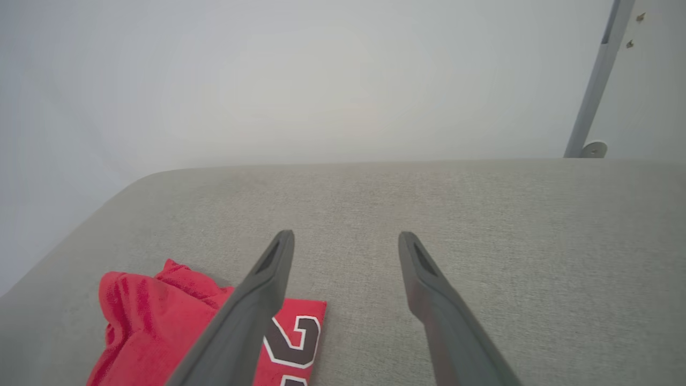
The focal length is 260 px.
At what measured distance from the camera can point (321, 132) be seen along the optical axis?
1.995ft

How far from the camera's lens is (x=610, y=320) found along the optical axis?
19.6 centimetres

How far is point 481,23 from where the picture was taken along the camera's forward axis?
408 millimetres

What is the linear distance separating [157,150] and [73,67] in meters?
0.28

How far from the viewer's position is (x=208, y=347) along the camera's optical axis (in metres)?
0.06

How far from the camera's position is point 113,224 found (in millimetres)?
518

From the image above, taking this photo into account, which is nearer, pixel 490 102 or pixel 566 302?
pixel 566 302

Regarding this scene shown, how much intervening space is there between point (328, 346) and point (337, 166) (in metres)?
0.30

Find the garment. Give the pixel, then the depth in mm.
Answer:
(156, 327), 232 mm

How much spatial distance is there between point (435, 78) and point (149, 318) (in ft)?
1.75

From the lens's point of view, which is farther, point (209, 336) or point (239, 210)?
point (239, 210)

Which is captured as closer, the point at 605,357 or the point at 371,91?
the point at 605,357

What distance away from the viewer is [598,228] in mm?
258

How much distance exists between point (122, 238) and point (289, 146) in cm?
38.1

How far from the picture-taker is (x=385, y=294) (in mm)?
253

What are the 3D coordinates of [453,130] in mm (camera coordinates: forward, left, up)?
(533, -223, 126)

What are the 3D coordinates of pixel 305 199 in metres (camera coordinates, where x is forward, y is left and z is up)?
(0.394, 0.055, -0.010)

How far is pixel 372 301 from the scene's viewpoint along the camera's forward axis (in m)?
0.25
